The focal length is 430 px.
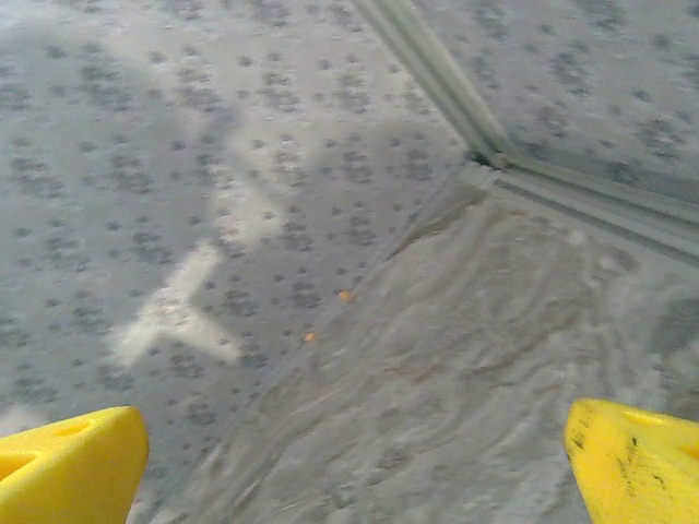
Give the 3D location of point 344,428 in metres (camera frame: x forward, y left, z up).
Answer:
(0.445, 0.007, -0.174)

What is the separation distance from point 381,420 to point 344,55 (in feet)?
1.31

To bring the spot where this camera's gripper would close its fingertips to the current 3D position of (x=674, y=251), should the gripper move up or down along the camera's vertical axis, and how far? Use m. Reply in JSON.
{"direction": "up", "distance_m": 0.044}

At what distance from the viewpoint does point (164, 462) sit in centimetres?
62.4

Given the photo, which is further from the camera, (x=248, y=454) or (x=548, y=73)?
(x=248, y=454)

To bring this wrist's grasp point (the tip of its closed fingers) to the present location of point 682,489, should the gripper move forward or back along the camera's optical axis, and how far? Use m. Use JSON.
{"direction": "back", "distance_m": 0.030}

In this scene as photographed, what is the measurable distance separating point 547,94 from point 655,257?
0.18m

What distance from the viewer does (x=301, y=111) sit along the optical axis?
49.2 centimetres

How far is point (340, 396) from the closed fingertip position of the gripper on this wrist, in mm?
400

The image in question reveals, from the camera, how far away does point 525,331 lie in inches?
14.16

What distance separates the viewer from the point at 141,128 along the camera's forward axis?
445mm

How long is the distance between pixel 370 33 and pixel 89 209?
368 mm

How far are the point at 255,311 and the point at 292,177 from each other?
18.8 cm

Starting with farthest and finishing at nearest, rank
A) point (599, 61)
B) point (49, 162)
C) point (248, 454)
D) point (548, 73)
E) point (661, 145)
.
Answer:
point (248, 454) > point (49, 162) > point (548, 73) > point (661, 145) > point (599, 61)

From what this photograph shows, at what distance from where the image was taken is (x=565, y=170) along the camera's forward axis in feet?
1.55

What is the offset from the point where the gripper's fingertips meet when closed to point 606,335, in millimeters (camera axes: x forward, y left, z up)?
(218, -187, -18)

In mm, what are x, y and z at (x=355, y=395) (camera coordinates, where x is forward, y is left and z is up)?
(460, -5, -144)

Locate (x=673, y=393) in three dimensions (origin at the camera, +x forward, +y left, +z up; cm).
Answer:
(26.4, -20.1, -8.2)

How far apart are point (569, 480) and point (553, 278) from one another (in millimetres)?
161

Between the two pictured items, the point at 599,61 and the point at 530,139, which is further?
the point at 530,139

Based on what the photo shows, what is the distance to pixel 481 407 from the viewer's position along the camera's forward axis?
0.35 m

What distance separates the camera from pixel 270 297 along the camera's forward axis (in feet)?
1.88

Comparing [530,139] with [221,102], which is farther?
[530,139]

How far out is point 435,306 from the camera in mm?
451

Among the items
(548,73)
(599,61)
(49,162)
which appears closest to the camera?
(599,61)

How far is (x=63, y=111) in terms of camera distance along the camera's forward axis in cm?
41.7

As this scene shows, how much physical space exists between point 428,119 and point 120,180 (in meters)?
0.37
